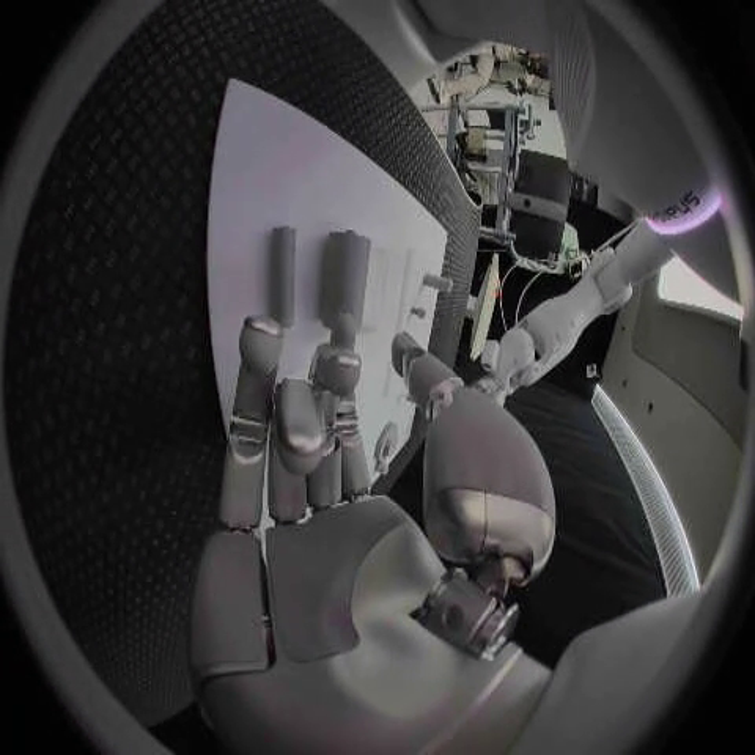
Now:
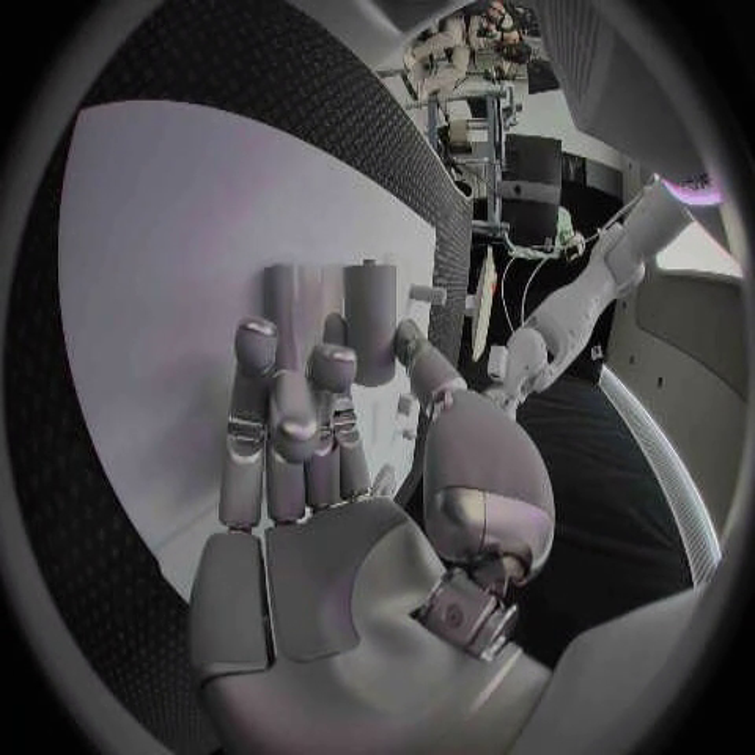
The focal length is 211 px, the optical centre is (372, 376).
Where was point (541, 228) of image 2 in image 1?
[547, 243]
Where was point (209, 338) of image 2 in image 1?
[295, 275]
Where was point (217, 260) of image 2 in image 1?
[306, 225]
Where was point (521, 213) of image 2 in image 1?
[528, 225]
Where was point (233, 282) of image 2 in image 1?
[314, 242]
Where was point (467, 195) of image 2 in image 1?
[477, 203]
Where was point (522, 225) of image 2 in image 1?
[529, 237]
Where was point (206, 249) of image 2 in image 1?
[301, 216]
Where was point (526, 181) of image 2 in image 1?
[535, 196]
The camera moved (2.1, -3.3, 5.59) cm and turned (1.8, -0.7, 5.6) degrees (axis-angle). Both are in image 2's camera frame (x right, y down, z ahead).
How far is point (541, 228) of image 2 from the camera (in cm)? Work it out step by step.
Match in image 1: (547, 243)
Lens distortion: too large to triangulate
Depth by eye ~ 81.3 cm
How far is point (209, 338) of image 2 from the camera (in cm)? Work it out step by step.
Match in image 1: (295, 275)
Lens distortion: too large to triangulate
Depth by eye ~ 8.4 cm
